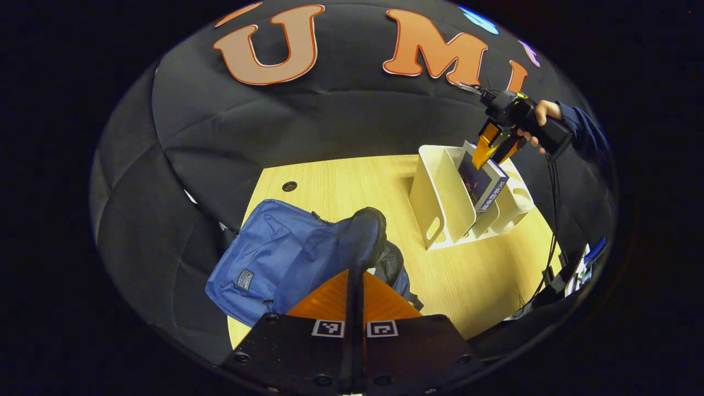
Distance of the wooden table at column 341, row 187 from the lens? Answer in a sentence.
The z-distance from the camera to the wooden table at column 341, row 187 is 24.3 in.
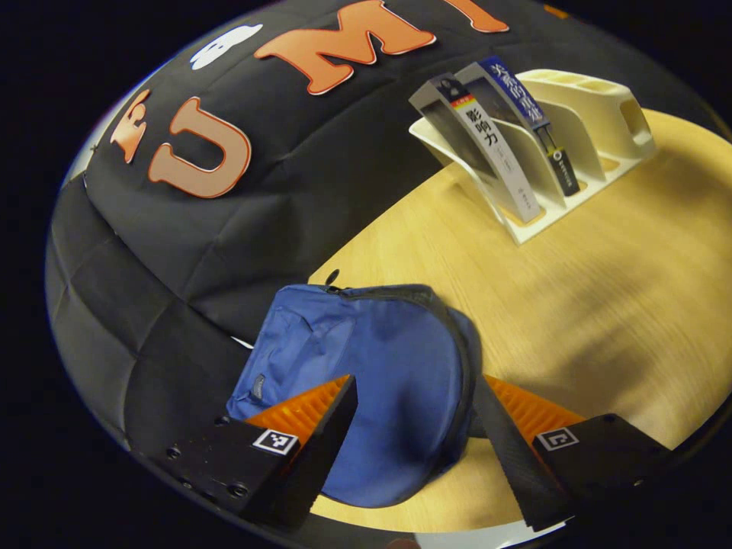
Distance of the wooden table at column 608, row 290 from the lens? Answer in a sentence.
The z-distance from the camera to the wooden table at column 608, row 290 is 5.9 in.
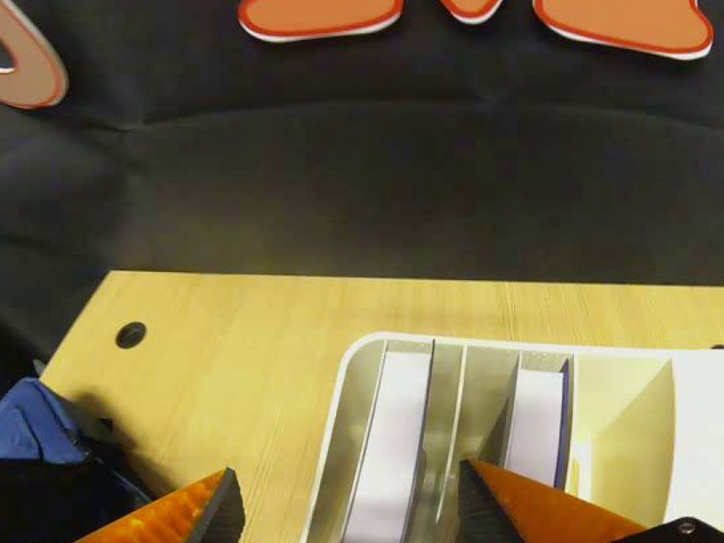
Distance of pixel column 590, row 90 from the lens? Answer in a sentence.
The z-distance from the camera to pixel column 590, row 90 is 10.6 in.
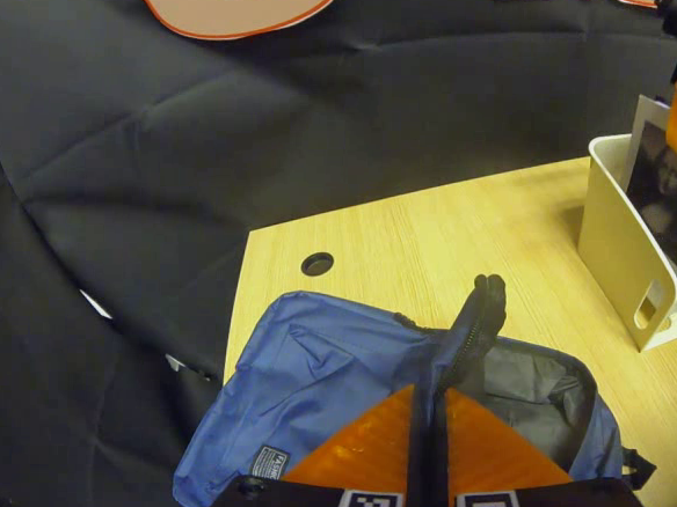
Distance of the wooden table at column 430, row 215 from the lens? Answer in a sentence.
The z-distance from the camera to the wooden table at column 430, row 215 is 25.4 in.
